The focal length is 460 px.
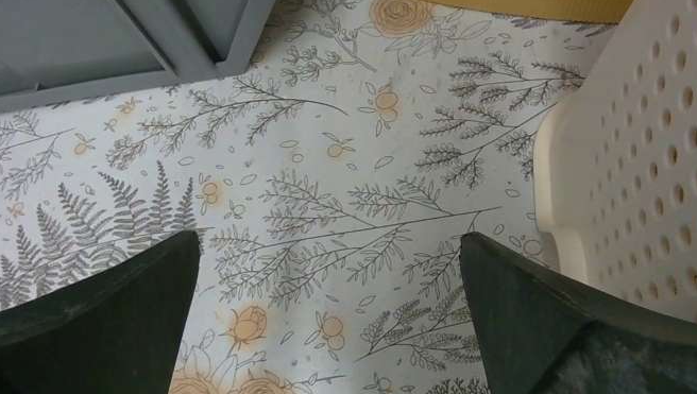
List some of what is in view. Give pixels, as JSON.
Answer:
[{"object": "cream perforated basket", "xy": [683, 119]}]

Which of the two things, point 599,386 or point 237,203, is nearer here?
point 599,386

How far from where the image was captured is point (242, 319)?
0.24 metres

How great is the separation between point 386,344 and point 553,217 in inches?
4.03

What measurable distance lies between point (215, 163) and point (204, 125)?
1.12 inches

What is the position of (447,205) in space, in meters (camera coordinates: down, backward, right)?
(0.004, -0.242, 0.051)

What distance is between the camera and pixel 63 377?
0.245ft

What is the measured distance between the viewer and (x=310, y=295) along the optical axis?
240 mm

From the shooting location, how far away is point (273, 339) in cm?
23.6

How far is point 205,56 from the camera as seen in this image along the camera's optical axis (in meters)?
0.28

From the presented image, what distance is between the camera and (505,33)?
26.8cm

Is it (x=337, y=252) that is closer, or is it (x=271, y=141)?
(x=337, y=252)

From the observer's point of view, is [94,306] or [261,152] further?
[261,152]

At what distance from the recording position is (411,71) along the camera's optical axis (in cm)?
27.2

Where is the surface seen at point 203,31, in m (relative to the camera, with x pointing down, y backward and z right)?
(-0.097, -0.263, -0.085)

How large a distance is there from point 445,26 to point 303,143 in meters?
0.11

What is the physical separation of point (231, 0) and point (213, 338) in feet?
0.60

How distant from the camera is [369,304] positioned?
233 mm
